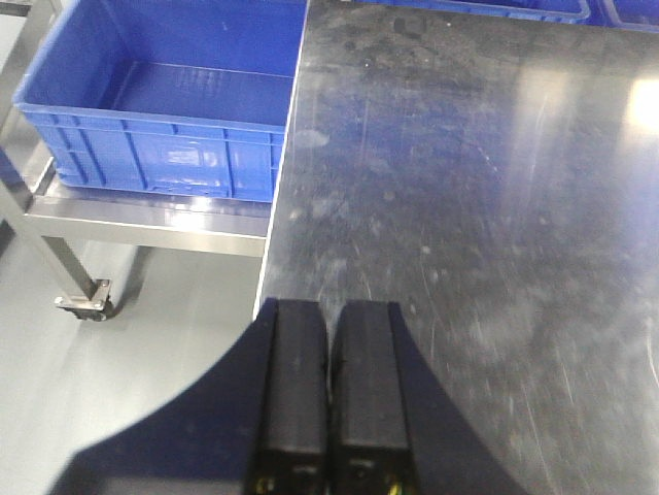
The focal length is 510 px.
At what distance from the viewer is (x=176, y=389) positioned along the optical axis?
3.440ft

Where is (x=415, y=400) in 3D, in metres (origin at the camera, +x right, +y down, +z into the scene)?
(0.016, 0.029, 0.086)

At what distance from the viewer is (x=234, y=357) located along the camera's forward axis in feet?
0.306

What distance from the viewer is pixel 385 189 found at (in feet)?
1.064

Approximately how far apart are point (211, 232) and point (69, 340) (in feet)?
1.857

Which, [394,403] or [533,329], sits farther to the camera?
[533,329]

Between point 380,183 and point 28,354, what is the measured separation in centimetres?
105.5

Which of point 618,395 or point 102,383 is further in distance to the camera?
point 102,383

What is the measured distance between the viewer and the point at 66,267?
938mm

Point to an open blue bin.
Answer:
[166,114]

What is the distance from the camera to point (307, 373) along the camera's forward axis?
93 mm

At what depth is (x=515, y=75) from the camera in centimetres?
39.6

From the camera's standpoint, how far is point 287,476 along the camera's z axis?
7.9 centimetres

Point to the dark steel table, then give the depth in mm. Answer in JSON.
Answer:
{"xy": [463, 206], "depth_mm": 319}

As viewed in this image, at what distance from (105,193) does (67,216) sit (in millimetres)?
66

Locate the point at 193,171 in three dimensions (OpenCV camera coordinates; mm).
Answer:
(-189, -79, 771)

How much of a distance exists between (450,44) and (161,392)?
0.910 metres

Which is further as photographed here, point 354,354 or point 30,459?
point 30,459

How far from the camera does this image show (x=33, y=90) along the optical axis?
716 millimetres
